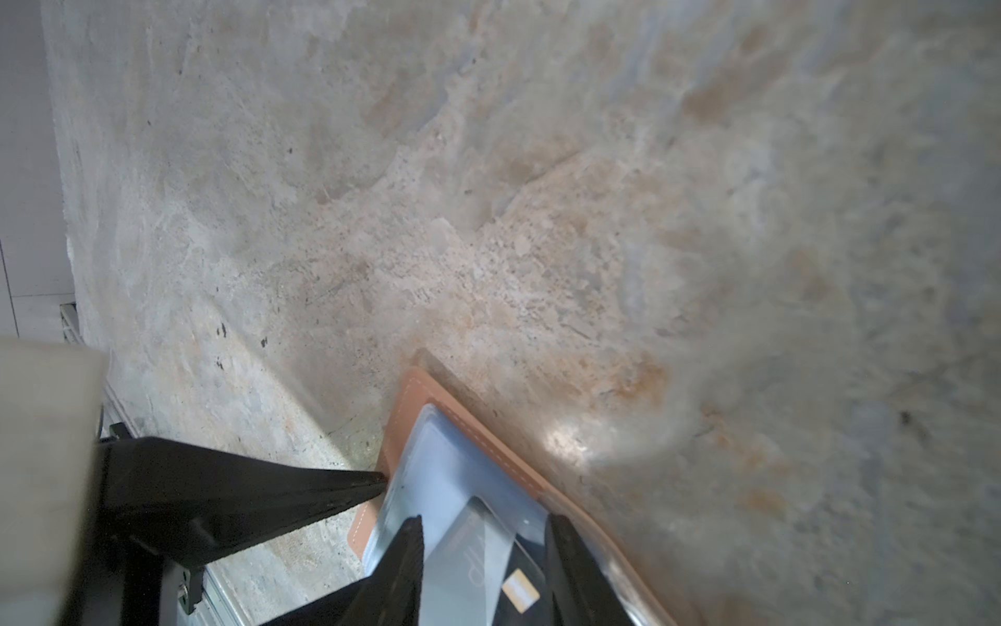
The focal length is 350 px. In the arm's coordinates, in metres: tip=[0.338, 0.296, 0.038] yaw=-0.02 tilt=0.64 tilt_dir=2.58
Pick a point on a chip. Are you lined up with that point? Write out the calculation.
Chip: pixel (520, 593)
Going straight down, the gripper lands at: (521, 494)
Offset right in the picture: about 0.003 m
Offset up in the picture: about -0.029 m
Picture right, in the arm's axes = (cos(yaw), sin(yaw)) = (cos(-0.02), sin(-0.02)) = (1.000, -0.020)
Picture up, in the arm's axes = (-sin(yaw), cos(yaw)) = (0.020, 1.000)
Move = offset right * picture right + offset up * picture up = 0.003 * (1.000, -0.020) + (-0.029) * (0.020, 1.000) = (0.002, -0.029) m
New position = tip + move = (0.338, 0.296) + (0.002, -0.029) = (0.340, 0.267) m
Distance to move = sqrt(0.002^2 + (-0.029)^2) = 0.029 m
Lined up (within 0.02 m)? 0.029 >= 0.02, so no
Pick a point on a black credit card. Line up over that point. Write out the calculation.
Black credit card: pixel (534, 563)
Going straight down, the gripper lands at: (521, 494)
Offset right in the picture: about 0.006 m
Offset up in the picture: about -0.018 m
Picture right, in the arm's axes = (cos(yaw), sin(yaw)) = (cos(-0.02), sin(-0.02)) = (1.000, -0.020)
Picture up, in the arm's axes = (-sin(yaw), cos(yaw)) = (0.020, 1.000)
Move = offset right * picture right + offset up * picture up = 0.006 * (1.000, -0.020) + (-0.018) * (0.020, 1.000) = (0.006, -0.018) m
New position = tip + move = (0.338, 0.296) + (0.006, -0.018) = (0.344, 0.278) m
Distance to move = sqrt(0.006^2 + (-0.018)^2) = 0.019 m
Lined up to begin with (within 0.02 m)? 0.019 < 0.02, so yes
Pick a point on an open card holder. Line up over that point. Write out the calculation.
Open card holder: pixel (413, 396)
Going straight down, the gripper lands at: (521, 494)
Offset right in the picture: about -0.049 m
Offset up in the picture: about 0.021 m
Picture right, in the arm's axes = (cos(yaw), sin(yaw)) = (cos(-0.02), sin(-0.02)) = (1.000, -0.020)
Picture up, in the arm's axes = (-sin(yaw), cos(yaw)) = (0.020, 1.000)
Move = offset right * picture right + offset up * picture up = -0.049 * (1.000, -0.020) + 0.021 * (0.020, 1.000) = (-0.049, 0.022) m
New position = tip + move = (0.338, 0.296) + (-0.049, 0.022) = (0.289, 0.318) m
Distance to move = sqrt((-0.049)^2 + 0.022^2) = 0.054 m
Lined up to begin with (within 0.02 m)? 0.054 >= 0.02, so no
